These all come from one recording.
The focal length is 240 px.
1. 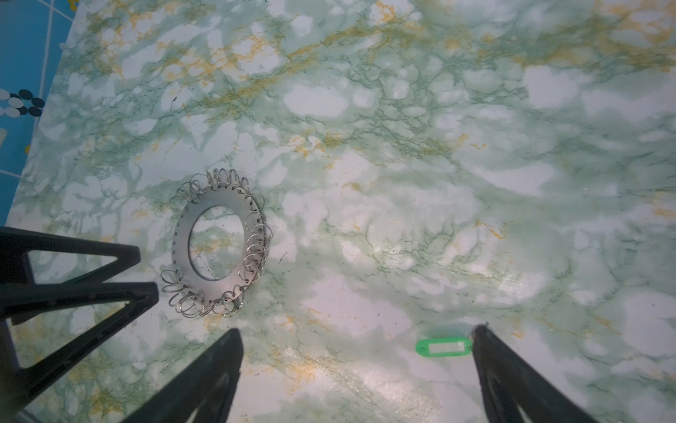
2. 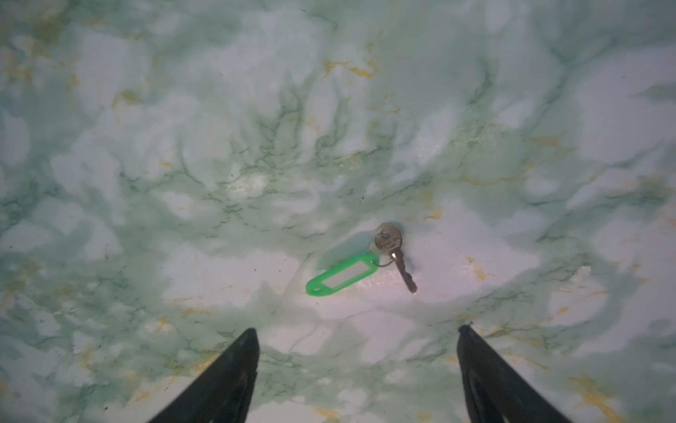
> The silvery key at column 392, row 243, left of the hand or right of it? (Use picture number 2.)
right
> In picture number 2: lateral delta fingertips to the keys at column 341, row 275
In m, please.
0.007 left
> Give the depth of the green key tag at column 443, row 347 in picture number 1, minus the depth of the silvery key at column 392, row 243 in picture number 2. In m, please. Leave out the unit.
0.068
